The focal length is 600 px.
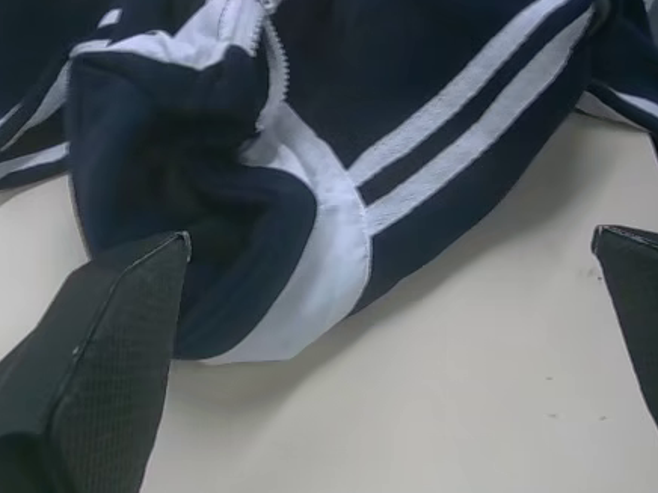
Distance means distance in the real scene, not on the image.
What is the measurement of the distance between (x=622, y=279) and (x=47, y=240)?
20.7 cm

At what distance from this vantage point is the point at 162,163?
0.20m

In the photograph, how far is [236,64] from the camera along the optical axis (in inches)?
7.89

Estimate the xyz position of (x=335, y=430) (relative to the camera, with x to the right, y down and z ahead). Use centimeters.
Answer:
(0.2, 5.8, 19.2)

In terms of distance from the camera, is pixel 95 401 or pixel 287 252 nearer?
pixel 95 401

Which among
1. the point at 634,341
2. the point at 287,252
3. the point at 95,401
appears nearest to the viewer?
the point at 95,401

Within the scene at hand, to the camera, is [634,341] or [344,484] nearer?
[634,341]

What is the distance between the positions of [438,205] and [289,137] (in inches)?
2.40

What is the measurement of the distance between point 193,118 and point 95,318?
0.471 ft

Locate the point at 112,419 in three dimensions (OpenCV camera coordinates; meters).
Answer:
(-0.024, 0.019, 0.068)

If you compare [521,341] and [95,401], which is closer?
[95,401]

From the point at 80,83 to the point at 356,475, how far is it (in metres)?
0.16

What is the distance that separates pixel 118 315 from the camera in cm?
7.0

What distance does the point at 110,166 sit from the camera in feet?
0.62

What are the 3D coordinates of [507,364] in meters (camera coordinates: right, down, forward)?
(0.059, 0.039, 0.200)

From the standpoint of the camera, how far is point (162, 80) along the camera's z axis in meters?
0.20

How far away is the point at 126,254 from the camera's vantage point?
0.276ft

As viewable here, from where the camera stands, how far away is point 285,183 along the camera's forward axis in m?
0.20

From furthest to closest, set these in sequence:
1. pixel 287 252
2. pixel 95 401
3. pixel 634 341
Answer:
pixel 287 252 > pixel 634 341 > pixel 95 401

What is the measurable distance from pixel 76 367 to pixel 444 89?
182 millimetres

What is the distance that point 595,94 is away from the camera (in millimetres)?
247

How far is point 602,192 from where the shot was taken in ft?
0.77

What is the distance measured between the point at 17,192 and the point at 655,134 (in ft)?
0.89
